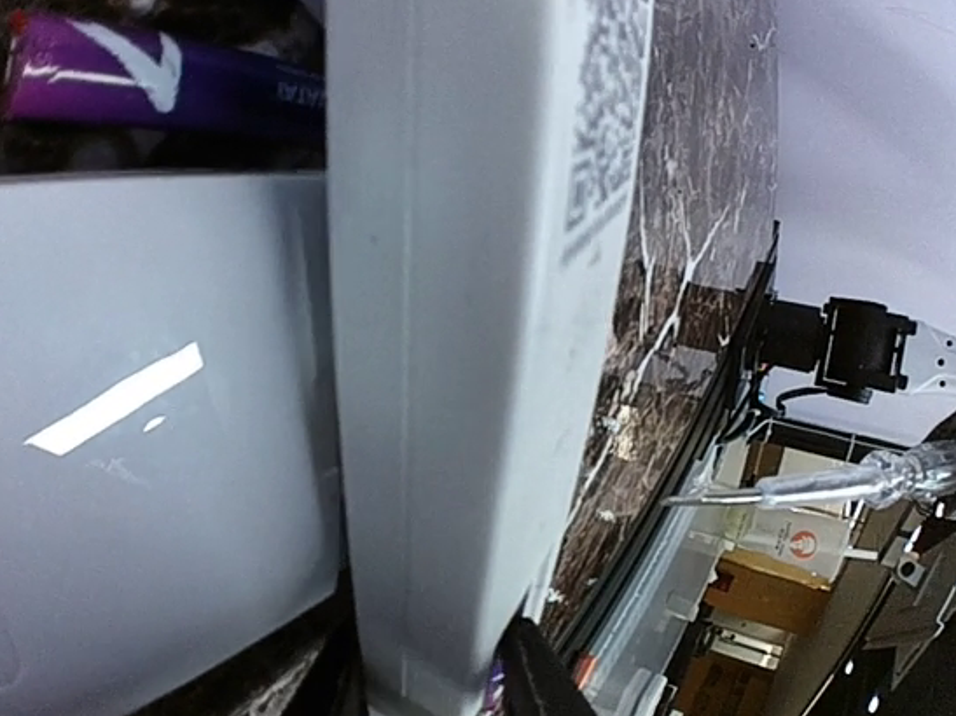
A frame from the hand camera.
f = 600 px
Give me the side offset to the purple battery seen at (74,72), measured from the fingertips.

0.033 meters to the left

